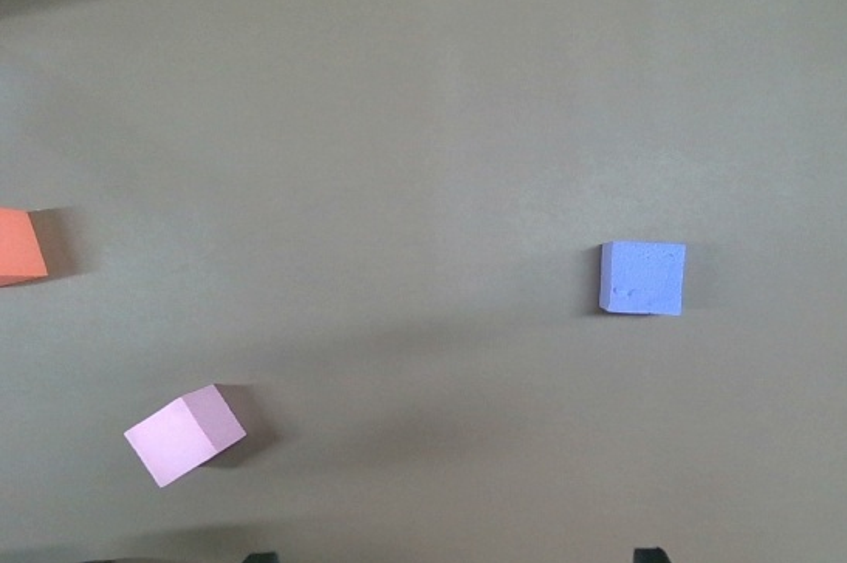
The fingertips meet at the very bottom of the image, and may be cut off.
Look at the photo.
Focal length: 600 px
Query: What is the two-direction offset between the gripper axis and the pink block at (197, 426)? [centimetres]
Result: Left 24.8 centimetres, then down 5.6 centimetres.
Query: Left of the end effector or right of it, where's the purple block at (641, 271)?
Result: Right.
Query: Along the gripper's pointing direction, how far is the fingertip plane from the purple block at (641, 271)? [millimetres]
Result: 338 millimetres.
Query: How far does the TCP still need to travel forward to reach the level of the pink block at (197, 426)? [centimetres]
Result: 35.2 centimetres.
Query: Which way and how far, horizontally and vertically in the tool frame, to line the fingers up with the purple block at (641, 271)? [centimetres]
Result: Right 13.1 centimetres, then up 7.7 centimetres.
